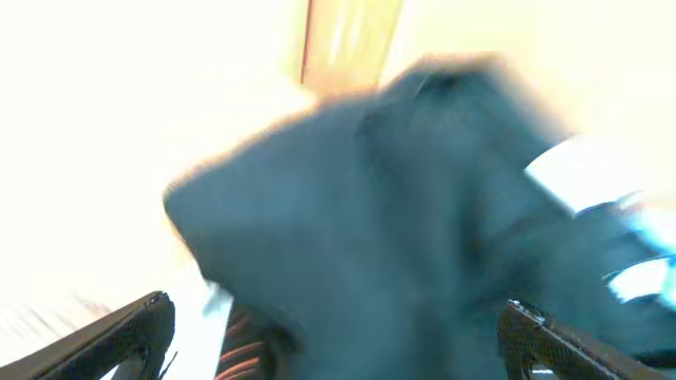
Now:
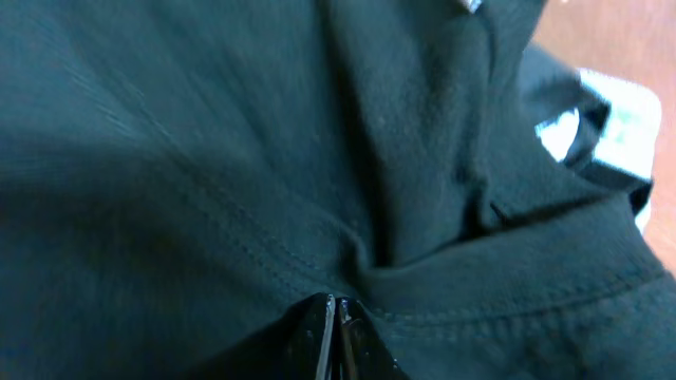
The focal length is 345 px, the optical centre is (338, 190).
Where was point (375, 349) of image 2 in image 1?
on the gripper
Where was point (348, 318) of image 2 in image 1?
on the gripper
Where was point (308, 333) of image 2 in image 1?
on the gripper
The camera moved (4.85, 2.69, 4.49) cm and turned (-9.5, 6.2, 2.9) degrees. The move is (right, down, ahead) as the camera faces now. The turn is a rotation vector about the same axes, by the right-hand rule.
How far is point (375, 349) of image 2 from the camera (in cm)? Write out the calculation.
Same point in image 1: it moves with the camera, so can't triangulate
Depth ~ 6.3 cm
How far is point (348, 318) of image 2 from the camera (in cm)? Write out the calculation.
Same point in image 1: it moves with the camera, so can't triangulate
Depth ~ 7.9 cm
